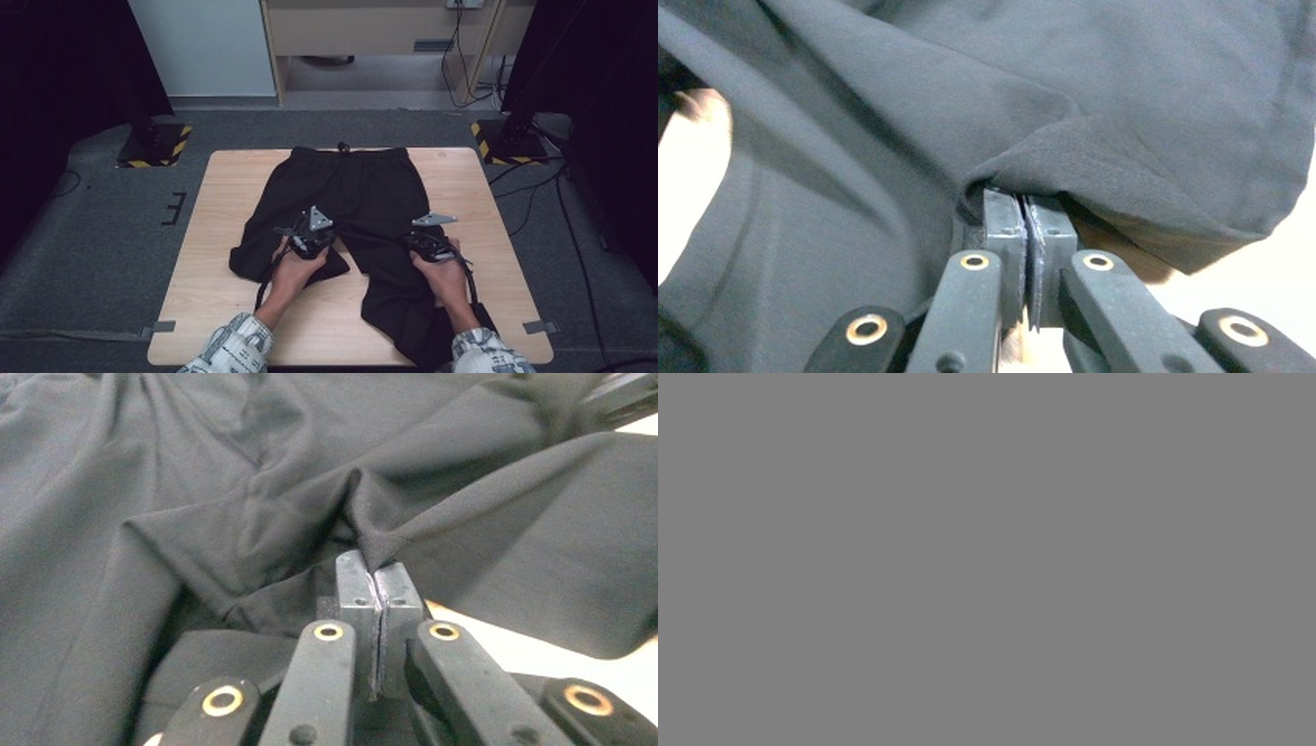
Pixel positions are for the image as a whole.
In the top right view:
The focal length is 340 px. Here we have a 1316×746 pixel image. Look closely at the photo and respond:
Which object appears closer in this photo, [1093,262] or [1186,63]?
[1093,262]

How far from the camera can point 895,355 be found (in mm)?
52

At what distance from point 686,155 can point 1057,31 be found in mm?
193

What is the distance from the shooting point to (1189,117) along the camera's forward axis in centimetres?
14.3

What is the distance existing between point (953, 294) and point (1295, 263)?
12.5cm

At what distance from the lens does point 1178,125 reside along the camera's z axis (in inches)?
5.61

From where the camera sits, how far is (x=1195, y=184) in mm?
132

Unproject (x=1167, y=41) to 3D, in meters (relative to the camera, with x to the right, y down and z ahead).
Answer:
(0.086, -0.068, 0.158)

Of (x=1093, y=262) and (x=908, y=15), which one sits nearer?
(x=1093, y=262)

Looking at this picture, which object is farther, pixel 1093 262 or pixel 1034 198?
pixel 1034 198

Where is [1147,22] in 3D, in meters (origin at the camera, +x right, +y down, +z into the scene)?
(0.079, -0.080, 0.164)

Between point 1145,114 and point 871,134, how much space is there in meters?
0.125

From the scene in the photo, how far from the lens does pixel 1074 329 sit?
0.228 ft

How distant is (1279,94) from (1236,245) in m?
0.084

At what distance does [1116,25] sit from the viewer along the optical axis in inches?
6.51

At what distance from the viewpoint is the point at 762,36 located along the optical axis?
6.71 inches

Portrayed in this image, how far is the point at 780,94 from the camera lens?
16.7cm
